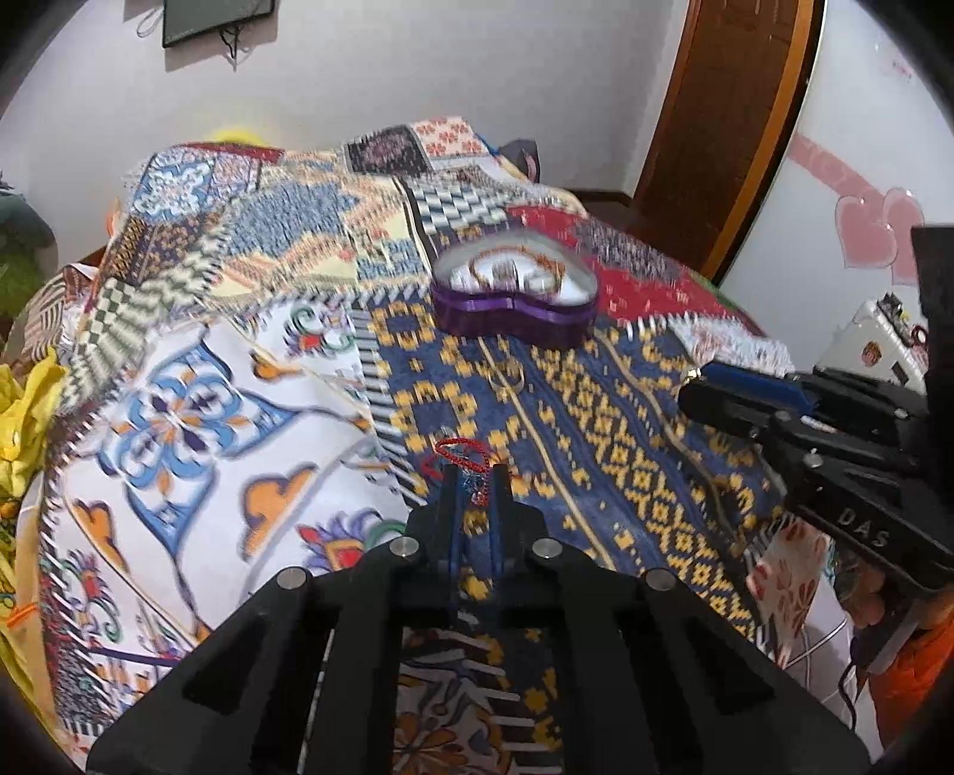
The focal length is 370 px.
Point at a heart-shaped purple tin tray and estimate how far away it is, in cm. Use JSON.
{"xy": [544, 302], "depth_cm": 18.8}
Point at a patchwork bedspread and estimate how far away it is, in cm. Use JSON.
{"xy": [216, 353], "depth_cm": 15.7}
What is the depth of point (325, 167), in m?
0.57
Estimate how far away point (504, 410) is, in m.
0.18
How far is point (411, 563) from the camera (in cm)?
7.5
